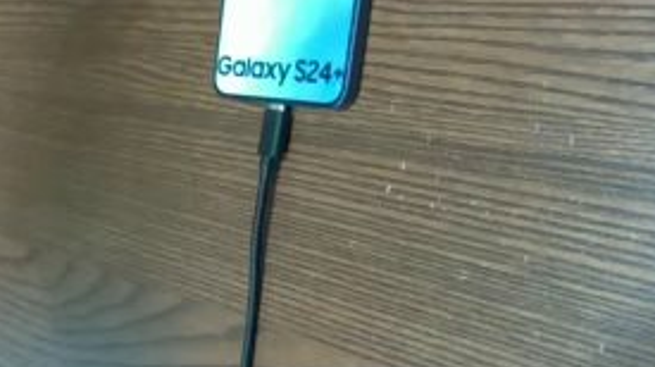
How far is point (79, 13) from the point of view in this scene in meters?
0.428

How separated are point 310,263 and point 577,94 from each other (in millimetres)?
126

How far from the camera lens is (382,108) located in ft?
1.021

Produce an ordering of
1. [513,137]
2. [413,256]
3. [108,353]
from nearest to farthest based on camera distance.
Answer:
[513,137], [413,256], [108,353]

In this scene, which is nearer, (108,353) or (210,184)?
(210,184)

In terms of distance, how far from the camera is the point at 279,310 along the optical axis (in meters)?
0.337

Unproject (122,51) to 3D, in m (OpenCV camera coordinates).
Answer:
(-0.107, -0.068, 0.406)

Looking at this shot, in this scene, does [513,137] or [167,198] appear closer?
[513,137]

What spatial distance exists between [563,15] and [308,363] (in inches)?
6.61

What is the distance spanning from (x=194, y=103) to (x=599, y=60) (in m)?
0.188

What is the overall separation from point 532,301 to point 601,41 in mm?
89

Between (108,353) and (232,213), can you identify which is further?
(108,353)

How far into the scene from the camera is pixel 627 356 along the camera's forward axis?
25.1 centimetres

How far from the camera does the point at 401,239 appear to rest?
0.303m

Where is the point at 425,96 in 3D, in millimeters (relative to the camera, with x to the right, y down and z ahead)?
(36, -32, 300)

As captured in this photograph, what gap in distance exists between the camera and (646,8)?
0.255 meters

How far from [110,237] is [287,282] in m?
0.123

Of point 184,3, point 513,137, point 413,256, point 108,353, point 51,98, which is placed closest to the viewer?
point 513,137

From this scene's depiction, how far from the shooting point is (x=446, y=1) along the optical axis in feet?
0.973

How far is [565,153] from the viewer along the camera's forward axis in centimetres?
26.7

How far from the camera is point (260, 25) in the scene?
0.339m

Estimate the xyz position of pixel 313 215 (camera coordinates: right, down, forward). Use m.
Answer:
(-0.007, 0.014, 0.329)

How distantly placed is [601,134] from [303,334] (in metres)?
0.145
